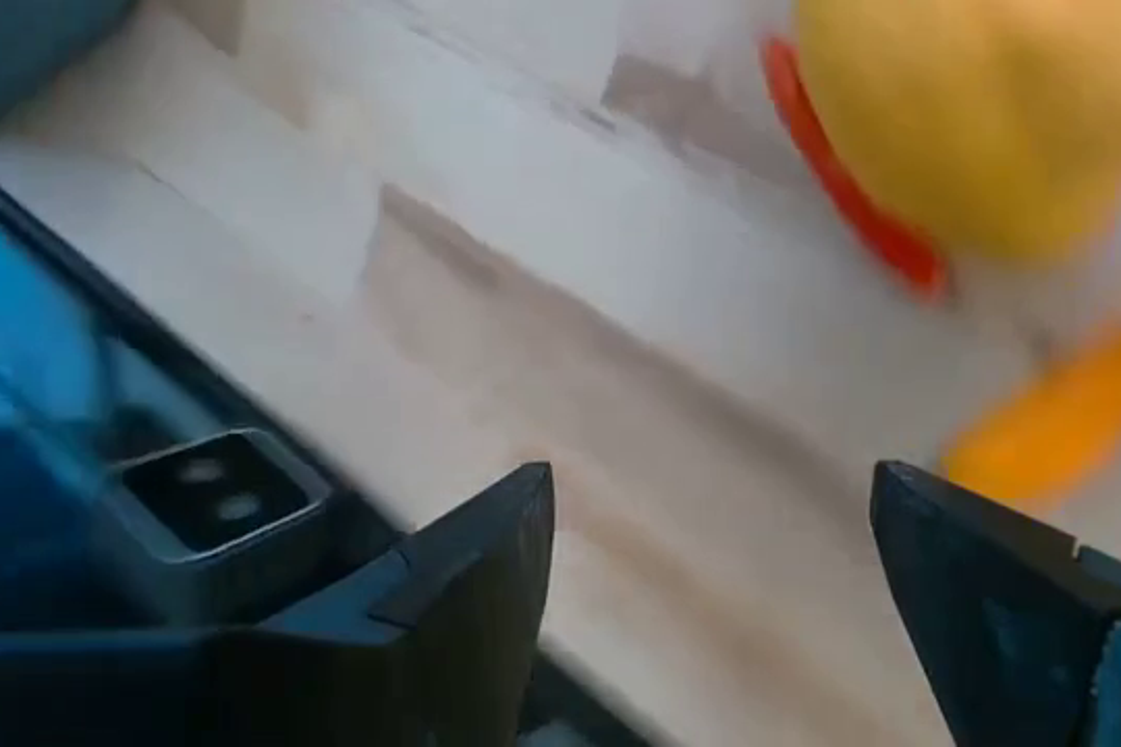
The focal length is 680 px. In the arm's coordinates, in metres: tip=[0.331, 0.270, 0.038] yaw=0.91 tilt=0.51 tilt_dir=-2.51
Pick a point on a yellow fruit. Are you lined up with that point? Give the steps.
Yellow fruit: at (1003, 104)
Spot straight below the gripper: (802, 423)
Error right in the picture ≈ 0.035 m
Error up in the picture ≈ 0.056 m
Picture right, in the arm's axes = (cos(yaw), sin(yaw)) = (cos(0.91), sin(0.91)) = (0.614, 0.790)
Picture up, in the arm's axes = (-sin(yaw), cos(yaw)) = (-0.790, 0.614)
Move = error right * picture right + error up * picture up = 0.035 * (0.614, 0.790) + 0.056 * (-0.790, 0.614) = (-0.023, 0.062) m
Goal = tip + move = (0.331, 0.270) + (-0.023, 0.062) = (0.308, 0.332) m
Length of the move = sqrt((-0.023)^2 + 0.062^2) = 0.066 m
Lined up (within 0.02 m)? 0.066 >= 0.02, so no
